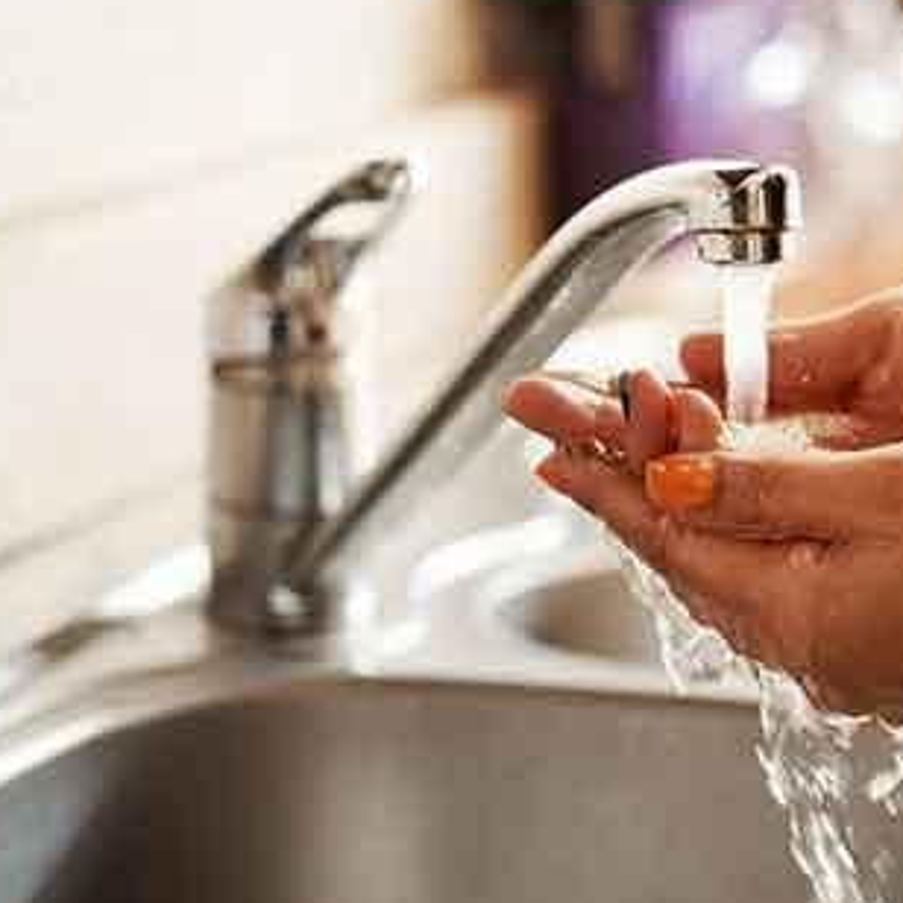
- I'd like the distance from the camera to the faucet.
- 1.35m
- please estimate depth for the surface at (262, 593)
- 1.36m
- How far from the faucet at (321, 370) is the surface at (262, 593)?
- 0.07m
